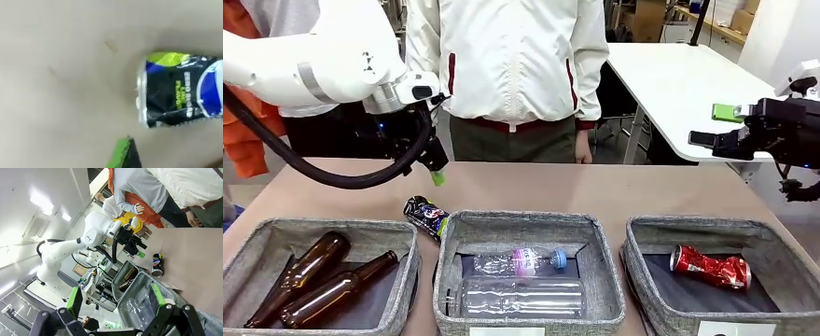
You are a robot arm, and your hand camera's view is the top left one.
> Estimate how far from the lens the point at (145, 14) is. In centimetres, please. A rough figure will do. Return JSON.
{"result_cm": 24}
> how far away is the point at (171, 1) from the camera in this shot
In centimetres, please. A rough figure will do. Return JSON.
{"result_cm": 24}
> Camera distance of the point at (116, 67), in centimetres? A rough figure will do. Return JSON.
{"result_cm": 26}
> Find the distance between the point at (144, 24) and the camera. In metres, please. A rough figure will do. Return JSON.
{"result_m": 0.24}
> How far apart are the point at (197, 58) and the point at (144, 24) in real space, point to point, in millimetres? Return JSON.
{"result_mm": 56}
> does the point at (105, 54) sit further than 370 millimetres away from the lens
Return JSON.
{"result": false}
